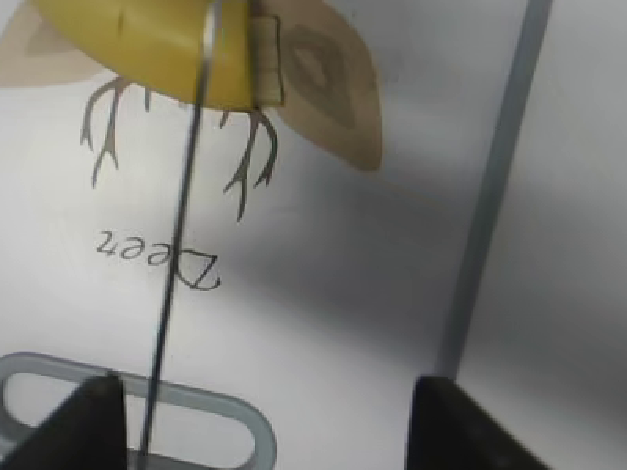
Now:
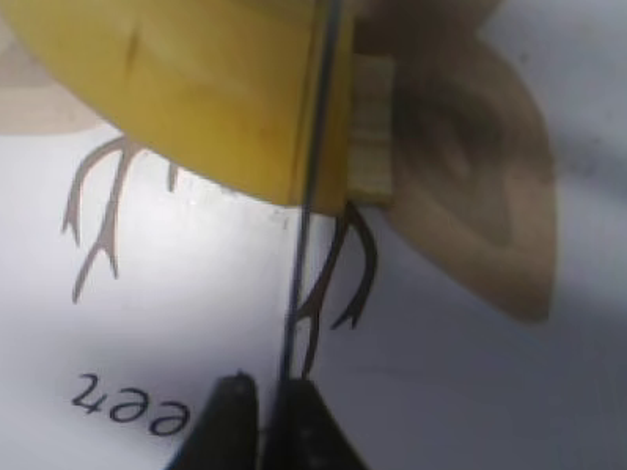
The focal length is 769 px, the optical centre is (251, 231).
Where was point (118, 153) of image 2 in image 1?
[112, 90]
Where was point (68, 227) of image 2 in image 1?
[84, 140]
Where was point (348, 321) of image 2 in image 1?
[263, 181]
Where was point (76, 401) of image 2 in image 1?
[99, 249]
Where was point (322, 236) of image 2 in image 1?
[243, 131]
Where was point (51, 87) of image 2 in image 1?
[66, 51]
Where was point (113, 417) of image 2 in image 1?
[123, 256]
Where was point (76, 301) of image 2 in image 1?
[94, 186]
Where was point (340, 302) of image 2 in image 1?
[257, 170]
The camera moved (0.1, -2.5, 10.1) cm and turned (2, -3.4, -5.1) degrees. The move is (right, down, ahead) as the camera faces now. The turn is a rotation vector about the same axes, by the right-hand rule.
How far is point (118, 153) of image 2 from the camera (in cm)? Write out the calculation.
In image 1: (112, 90)
Lens distortion: small
Without the rotation = (112, 90) rotated by (-2, 3.4, 5.1) degrees = (171, 109)
Parallax in x = 171 - 118 = 53 px
Pixels from centre = 171 - 251 = -80 px
Depth = (focal length × move right - pixels from centre × move ahead) / parallax = (769 × 0.1 - (-80) × 10.1) / 53 = (76.9 - (-808)) / 53 = 884.9 / 53 = 16.7 cm
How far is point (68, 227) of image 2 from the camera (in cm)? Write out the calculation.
In image 1: (84, 140)
Lens distortion: small
Without the rotation = (84, 140) rotated by (-2, 3.4, 5.1) degrees = (139, 156)
Parallax in x = 139 - 68 = 71 px
Pixels from centre = 139 - 251 = -112 px
Depth = (focal length × move right - pixels from centre × move ahead) / parallax = (769 × 0.1 - (-112) × 10.1) / 71 = (76.9 - (-1131.2)) / 71 = 1208.1 / 71 = 17.0 cm
